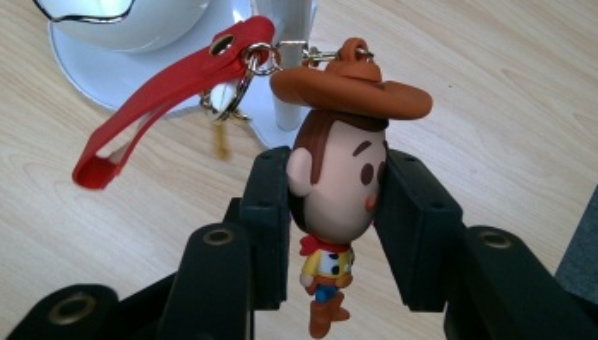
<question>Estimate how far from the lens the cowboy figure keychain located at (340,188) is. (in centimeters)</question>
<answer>Maybe 9.1 centimeters.</answer>
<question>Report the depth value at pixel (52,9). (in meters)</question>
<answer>0.258 meters or so.</answer>
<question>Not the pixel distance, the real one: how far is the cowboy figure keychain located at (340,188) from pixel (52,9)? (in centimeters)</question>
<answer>Around 27.3 centimeters, point to point.</answer>
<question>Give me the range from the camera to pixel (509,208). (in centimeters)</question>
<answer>The depth is 31.9 centimeters.</answer>
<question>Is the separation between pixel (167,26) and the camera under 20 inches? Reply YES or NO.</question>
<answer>YES</answer>
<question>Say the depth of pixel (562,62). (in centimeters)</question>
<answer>I'd say 33.5 centimeters.</answer>
